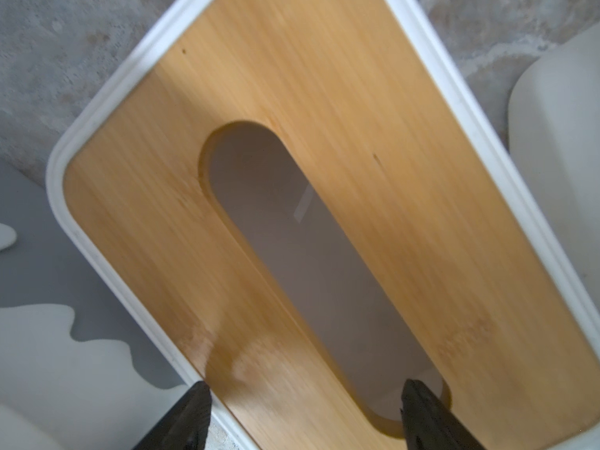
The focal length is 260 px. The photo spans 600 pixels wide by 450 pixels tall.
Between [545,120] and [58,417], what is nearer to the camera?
[58,417]

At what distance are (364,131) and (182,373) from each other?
104 mm

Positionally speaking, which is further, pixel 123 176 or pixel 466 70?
pixel 466 70

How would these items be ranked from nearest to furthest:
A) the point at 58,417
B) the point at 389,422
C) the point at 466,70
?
the point at 58,417 < the point at 389,422 < the point at 466,70

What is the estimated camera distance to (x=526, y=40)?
123 millimetres

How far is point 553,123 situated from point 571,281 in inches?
2.15

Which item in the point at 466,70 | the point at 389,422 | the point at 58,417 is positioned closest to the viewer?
the point at 58,417

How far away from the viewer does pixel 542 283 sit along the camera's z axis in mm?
81

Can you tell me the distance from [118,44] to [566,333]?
0.744 feet

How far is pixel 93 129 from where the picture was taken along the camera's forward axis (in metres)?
0.091

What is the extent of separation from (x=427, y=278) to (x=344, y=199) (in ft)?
0.120

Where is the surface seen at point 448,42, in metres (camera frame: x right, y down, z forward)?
(0.070, -0.079, 0.127)

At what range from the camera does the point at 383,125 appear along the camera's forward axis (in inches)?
3.16

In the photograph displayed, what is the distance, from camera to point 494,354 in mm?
85

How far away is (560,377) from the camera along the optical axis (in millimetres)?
84

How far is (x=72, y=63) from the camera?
0.150 m

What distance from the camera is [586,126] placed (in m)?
0.085

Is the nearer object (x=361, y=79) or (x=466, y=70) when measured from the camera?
(x=361, y=79)

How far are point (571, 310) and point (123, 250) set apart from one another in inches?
5.99

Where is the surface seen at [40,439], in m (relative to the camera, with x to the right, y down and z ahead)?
(-0.067, 0.051, 0.066)

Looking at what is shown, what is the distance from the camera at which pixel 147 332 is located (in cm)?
9.9

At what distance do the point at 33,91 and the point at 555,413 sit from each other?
27.8 cm

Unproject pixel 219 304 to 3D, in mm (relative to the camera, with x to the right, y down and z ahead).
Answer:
(-29, 27, 95)
